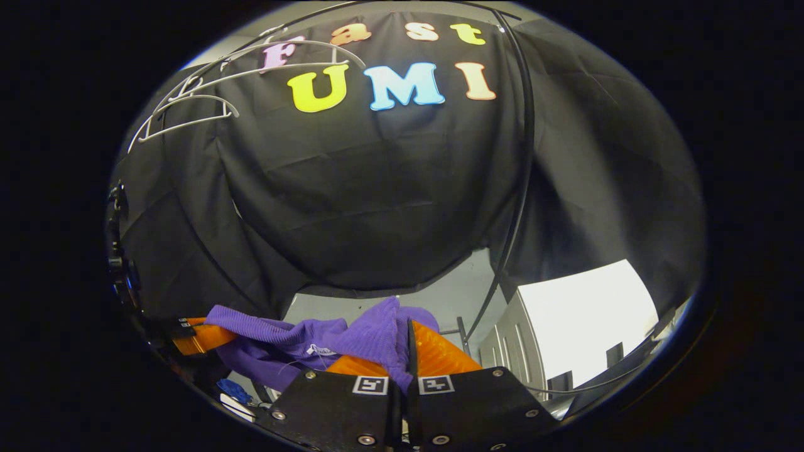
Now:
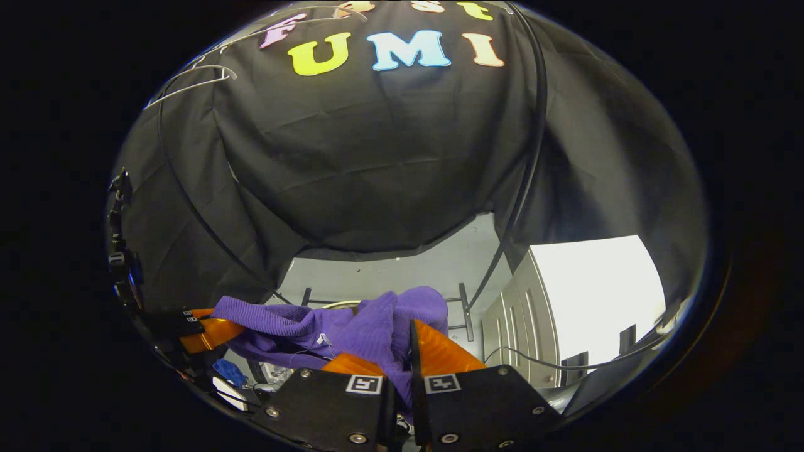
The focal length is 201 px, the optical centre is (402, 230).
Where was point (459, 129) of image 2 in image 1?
[453, 171]
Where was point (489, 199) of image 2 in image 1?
[484, 236]
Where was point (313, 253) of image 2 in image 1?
[315, 290]
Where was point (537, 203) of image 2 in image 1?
[530, 236]
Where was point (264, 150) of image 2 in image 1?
[267, 189]
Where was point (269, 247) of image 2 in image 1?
[272, 282]
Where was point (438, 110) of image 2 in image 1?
[433, 154]
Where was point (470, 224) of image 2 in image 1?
[467, 260]
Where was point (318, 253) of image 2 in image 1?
[320, 290]
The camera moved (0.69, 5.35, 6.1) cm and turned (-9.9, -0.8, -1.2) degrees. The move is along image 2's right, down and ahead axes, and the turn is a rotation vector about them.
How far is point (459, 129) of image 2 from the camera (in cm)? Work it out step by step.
Match in image 1: (453, 171)
Lens distortion: too large to triangulate
Depth by eye: about 84.4 cm
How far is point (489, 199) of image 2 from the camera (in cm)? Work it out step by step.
Match in image 1: (484, 236)
Lens distortion: small
Corrected for the turn = (484, 236) rotated by (9.9, 0.8, 1.2) degrees = (488, 203)
Parallax in y = 203 - 199 = 4 px, too small to triangulate
Depth by eye: about 122.9 cm
